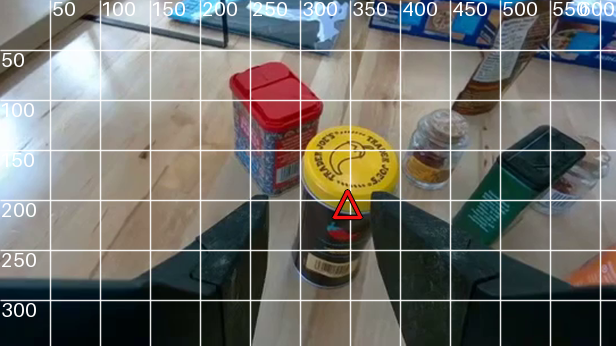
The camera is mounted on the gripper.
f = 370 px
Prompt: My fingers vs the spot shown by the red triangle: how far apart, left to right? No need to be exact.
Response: right by 0.02 m

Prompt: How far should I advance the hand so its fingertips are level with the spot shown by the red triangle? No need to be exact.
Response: approx. 0.06 m

